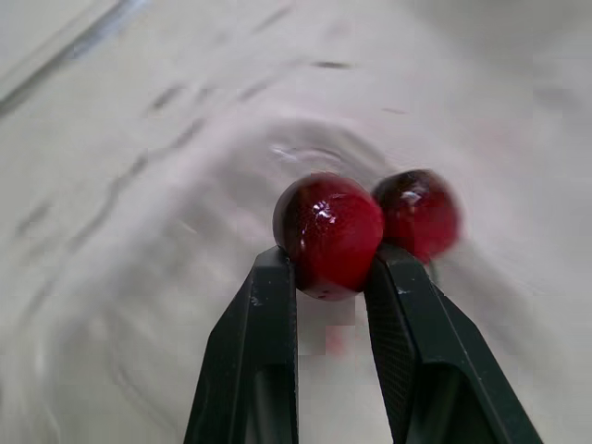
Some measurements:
How far from the camera would you say the gripped cherry at (329, 232) is? I need it in cm. Answer in JSON.
Answer: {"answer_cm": 7.9}
Is the surface at (20, 243) or is the surface at (462, 325) the farther one from the camera? Answer in JSON.
Answer: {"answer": "surface at (20, 243)"}
What depth does the camera see the surface at (181, 290) at? I need it in cm. Answer in JSON.
Answer: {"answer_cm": 12.0}
Could you tell me how far apart the gripped cherry at (329, 232) and the surface at (181, 290) really are? I need it in cm. Answer in JSON.
Answer: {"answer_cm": 6.4}
